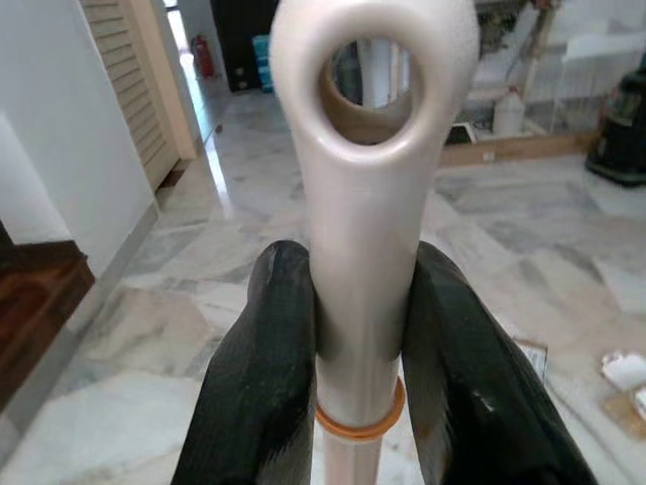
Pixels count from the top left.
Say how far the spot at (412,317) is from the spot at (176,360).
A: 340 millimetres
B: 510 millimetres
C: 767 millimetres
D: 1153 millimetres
D
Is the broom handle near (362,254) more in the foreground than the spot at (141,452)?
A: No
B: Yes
B
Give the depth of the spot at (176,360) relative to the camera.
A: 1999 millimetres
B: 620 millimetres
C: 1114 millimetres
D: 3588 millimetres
C
